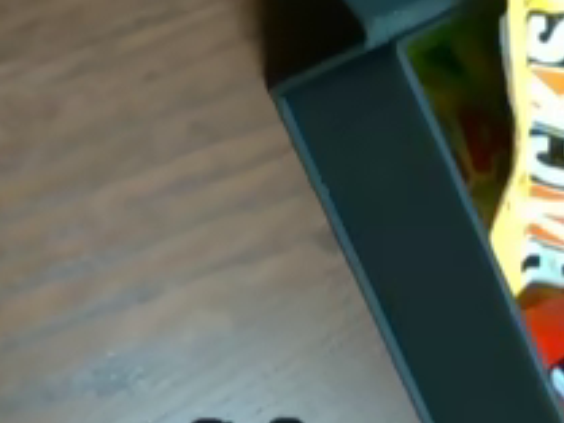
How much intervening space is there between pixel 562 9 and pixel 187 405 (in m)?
0.150

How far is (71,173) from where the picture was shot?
24.7 centimetres

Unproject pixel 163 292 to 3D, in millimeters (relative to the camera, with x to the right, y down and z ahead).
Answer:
(-35, 23, 255)

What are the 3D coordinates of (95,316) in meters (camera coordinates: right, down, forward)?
(-0.053, 0.030, 0.250)

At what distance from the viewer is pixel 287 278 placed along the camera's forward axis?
26.7 centimetres

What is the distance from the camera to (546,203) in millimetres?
221

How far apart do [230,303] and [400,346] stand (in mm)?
54

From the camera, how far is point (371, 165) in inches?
9.05

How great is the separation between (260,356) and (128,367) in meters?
0.039

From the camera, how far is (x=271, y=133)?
10.45 inches

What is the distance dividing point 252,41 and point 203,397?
4.20 inches

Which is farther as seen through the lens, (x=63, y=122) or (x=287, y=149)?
(x=287, y=149)

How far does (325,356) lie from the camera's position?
0.271 meters

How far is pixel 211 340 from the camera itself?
10.24 inches

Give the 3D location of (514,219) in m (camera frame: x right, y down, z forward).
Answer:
(0.058, 0.002, 0.225)

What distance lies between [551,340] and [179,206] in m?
0.110

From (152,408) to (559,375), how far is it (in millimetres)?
113

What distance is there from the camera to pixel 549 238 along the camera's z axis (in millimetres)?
228

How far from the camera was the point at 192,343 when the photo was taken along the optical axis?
0.848ft
